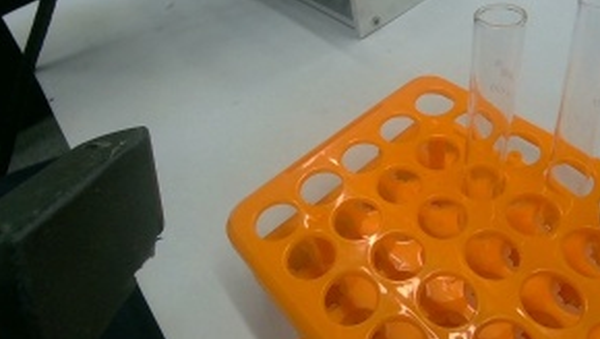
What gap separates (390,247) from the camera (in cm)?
16.3

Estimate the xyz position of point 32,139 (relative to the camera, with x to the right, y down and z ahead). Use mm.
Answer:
(-785, -91, 1412)

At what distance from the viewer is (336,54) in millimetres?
325

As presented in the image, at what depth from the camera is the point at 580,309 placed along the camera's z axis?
0.431 feet

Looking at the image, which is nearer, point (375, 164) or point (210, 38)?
point (375, 164)

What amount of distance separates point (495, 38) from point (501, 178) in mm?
60

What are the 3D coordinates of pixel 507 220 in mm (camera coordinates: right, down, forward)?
(75, 18, 155)

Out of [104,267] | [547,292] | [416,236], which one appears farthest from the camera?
[416,236]

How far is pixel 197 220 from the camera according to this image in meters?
0.255

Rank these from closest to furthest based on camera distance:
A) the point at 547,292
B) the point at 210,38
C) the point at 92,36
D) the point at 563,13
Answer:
the point at 547,292
the point at 563,13
the point at 210,38
the point at 92,36

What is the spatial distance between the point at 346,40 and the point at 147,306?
0.223 meters

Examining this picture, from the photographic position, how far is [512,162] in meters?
0.173

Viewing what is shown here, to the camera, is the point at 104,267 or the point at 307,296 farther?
the point at 307,296

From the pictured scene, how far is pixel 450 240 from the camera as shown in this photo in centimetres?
15.4

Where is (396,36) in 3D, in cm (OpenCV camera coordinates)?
(7.2, -9.9, 32.3)

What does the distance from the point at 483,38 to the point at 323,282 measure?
0.094 metres

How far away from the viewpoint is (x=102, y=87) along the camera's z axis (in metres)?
0.368

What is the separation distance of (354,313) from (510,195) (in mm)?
71

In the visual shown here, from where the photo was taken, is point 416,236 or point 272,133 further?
point 272,133

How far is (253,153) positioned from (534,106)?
169 millimetres

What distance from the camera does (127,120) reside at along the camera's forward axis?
0.331 metres

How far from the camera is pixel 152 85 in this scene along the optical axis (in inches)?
13.90

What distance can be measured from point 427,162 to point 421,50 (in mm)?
147
